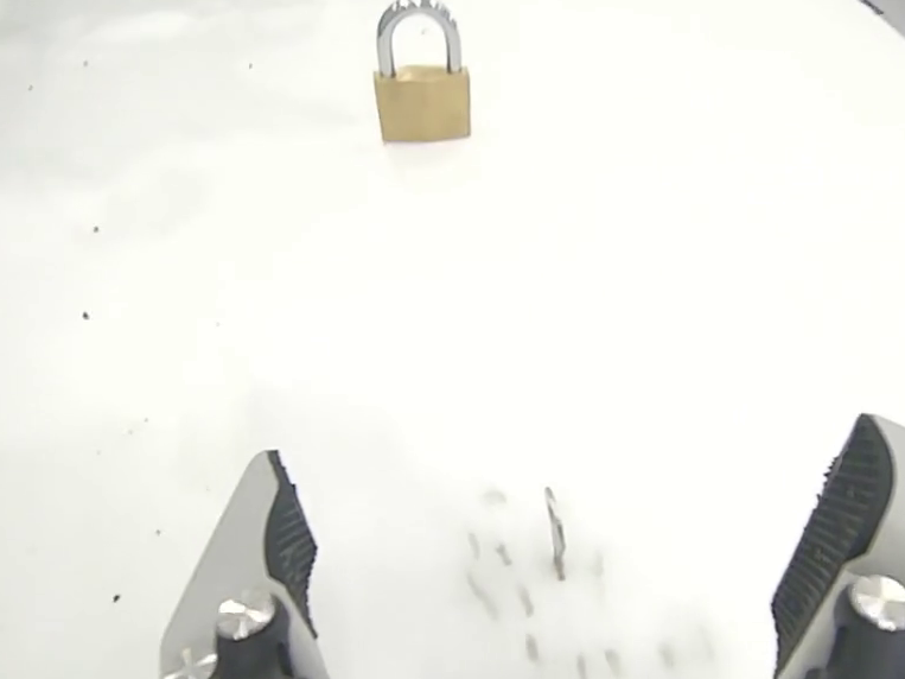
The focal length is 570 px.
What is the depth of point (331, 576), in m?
0.176
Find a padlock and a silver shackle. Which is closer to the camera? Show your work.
Padlock: pixel (421, 100), depth ≈ 26.4 cm
Silver shackle: pixel (416, 5), depth ≈ 23.7 cm
Comparison: 23.7 < 26.4
Answer: silver shackle
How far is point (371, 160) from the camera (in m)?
0.275
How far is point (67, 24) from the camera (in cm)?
32.4
